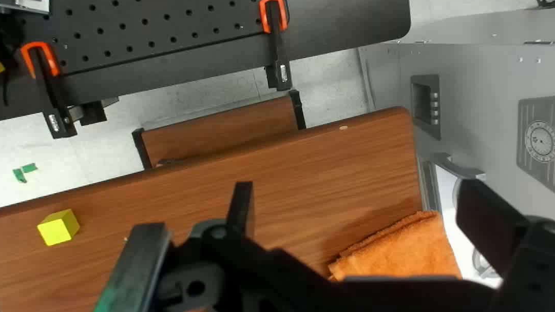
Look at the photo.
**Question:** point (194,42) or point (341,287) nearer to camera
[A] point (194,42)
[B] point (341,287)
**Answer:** B

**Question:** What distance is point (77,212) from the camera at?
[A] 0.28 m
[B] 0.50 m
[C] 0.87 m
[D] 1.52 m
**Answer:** B

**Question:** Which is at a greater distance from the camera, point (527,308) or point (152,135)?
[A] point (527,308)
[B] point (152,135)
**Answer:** B

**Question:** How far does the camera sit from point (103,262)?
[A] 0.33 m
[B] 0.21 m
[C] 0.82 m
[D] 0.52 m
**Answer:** D

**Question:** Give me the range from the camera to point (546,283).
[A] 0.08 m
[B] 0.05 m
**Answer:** A

